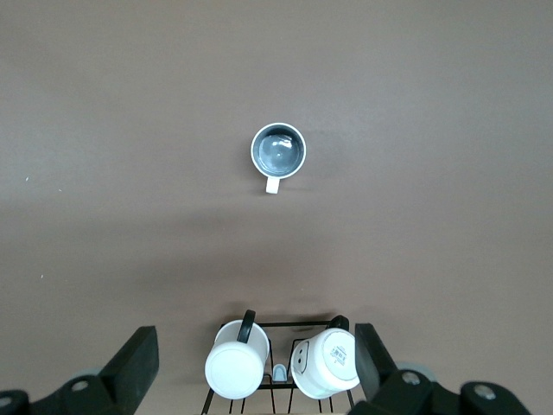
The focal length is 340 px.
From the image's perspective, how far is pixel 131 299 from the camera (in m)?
0.64

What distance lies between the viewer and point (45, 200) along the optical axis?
61.5 centimetres

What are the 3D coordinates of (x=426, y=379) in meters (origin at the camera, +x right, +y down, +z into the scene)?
(0.046, 0.053, 0.103)

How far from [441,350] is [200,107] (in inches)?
25.29

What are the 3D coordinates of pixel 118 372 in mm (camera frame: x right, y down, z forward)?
(-55, 56, 115)

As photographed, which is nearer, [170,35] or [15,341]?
[170,35]

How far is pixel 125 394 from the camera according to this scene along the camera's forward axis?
0.391 ft

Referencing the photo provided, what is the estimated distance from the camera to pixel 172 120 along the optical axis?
59.1cm

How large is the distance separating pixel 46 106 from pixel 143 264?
13.03 inches

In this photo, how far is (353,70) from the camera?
0.57m

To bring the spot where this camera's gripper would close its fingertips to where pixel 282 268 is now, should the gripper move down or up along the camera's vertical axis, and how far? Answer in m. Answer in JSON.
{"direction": "down", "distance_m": 0.051}

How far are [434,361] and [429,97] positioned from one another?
49.7cm

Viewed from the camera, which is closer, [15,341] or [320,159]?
[320,159]

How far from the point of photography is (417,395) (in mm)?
96

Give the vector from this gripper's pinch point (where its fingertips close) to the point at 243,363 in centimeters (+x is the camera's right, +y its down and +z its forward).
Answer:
(-4.1, 16.5, 31.9)

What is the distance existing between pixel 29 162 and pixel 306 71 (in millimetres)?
526

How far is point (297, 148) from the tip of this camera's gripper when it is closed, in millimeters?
425

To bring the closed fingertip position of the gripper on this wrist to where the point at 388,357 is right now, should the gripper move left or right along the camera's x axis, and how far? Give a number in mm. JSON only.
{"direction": "right", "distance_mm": 50}

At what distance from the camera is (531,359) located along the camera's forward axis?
638mm

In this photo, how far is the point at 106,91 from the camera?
0.59m

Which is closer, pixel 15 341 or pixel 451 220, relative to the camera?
pixel 451 220

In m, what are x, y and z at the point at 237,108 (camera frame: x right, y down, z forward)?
(-0.073, -0.176, 0.586)

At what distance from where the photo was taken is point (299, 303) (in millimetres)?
633

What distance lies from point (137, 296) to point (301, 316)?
0.32 metres

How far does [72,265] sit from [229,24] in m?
0.53
